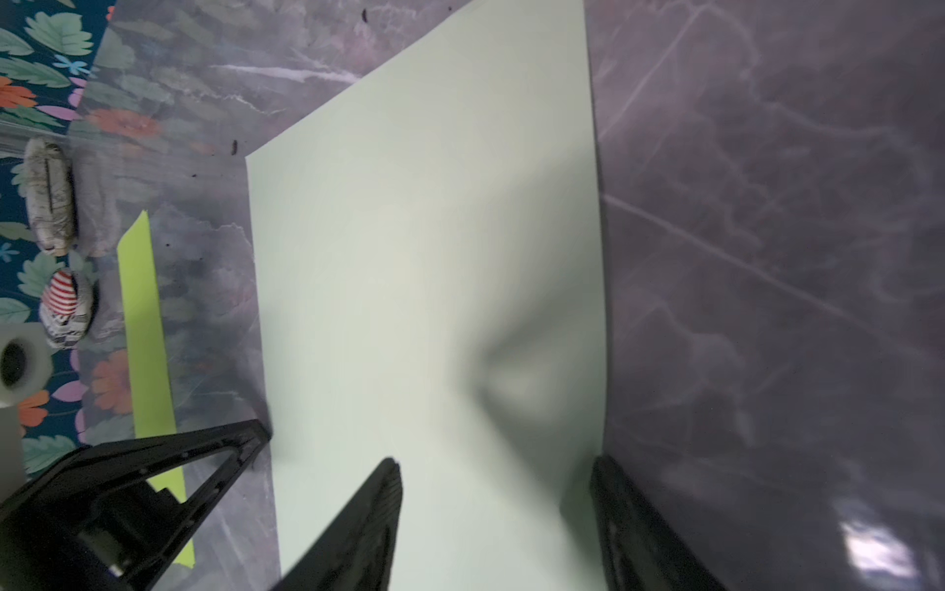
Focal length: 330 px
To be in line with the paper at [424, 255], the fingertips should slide 1.0 inches to the left.
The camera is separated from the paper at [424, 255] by 4.8 inches.
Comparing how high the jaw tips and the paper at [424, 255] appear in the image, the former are lower.
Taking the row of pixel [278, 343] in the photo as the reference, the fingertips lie below it.
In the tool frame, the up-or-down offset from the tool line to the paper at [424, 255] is 1.7 inches up.
